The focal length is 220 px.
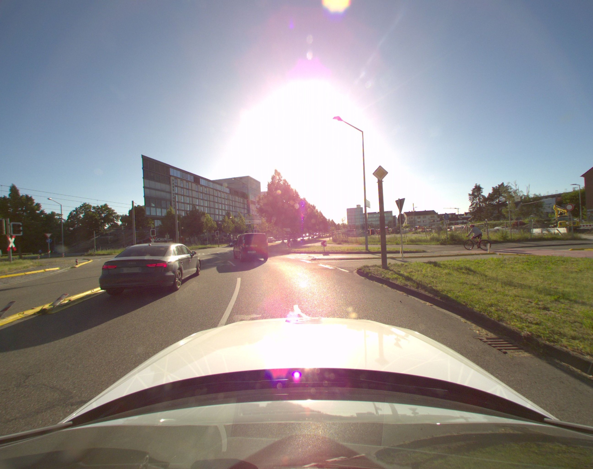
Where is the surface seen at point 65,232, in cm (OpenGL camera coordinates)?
(-7900, 22, -7457)

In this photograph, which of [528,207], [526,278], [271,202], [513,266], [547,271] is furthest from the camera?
[528,207]

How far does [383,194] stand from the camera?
834cm

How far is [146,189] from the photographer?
2776 inches

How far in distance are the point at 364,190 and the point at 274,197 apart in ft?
88.2

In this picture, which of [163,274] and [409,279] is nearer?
[163,274]

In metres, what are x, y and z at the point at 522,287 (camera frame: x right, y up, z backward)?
(4.89, -1.18, -4.90)

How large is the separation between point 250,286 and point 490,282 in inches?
251

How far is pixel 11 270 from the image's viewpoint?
11567mm

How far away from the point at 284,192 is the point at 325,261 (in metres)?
30.8

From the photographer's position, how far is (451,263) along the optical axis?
27.5ft

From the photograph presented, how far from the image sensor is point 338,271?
29.8 ft

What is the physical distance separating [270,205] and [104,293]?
3673 centimetres

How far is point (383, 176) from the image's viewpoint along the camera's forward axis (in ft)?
27.3

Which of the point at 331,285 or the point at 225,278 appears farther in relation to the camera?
the point at 225,278

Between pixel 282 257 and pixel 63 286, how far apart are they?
10921 mm

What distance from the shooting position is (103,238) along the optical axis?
66870 millimetres

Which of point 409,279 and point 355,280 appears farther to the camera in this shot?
point 355,280

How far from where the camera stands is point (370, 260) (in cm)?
1200

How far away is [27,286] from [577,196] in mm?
102566

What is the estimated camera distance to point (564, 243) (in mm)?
15825

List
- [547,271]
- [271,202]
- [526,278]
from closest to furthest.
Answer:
[526,278], [547,271], [271,202]

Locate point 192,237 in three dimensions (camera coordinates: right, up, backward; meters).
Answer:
(-36.55, -1.45, -74.88)
